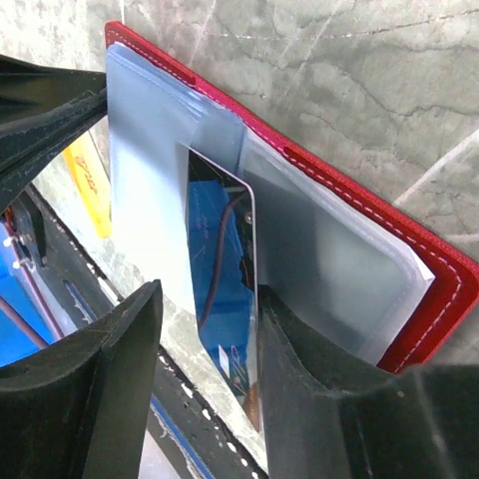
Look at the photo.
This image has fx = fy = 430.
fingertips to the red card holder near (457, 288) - 8 centimeters
